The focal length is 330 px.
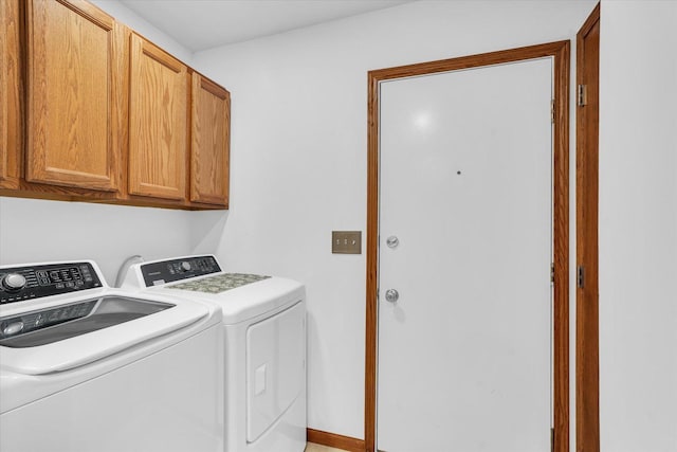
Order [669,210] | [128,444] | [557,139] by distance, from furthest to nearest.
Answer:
[557,139]
[128,444]
[669,210]

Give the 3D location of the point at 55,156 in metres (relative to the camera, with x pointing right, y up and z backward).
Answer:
(-1.05, 0.26, -1.24)

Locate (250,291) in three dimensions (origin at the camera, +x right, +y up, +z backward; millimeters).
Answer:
(-421, -313, -1593)

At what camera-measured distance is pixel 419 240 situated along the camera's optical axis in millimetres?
1812

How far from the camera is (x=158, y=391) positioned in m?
0.98

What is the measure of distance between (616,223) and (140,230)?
2242 millimetres

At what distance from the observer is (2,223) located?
140 centimetres

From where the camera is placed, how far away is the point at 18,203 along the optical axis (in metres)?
1.46

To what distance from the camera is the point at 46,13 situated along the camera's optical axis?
1.21 metres

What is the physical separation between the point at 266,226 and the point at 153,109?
0.89 metres

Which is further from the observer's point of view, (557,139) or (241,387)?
(557,139)

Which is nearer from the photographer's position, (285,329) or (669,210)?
(669,210)

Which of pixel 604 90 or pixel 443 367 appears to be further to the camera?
pixel 443 367

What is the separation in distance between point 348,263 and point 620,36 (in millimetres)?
1469

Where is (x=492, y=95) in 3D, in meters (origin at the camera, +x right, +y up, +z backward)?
(0.78, 0.66, -1.68)

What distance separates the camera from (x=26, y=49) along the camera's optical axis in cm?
116

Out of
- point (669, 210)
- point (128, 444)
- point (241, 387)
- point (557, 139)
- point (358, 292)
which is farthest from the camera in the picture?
point (358, 292)

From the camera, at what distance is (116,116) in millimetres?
1464

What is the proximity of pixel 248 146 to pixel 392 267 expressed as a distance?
123 cm

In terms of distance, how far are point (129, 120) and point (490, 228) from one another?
1.80m

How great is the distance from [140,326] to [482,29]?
79.3 inches

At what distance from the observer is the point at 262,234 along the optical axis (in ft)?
7.11

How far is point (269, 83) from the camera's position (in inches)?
84.9
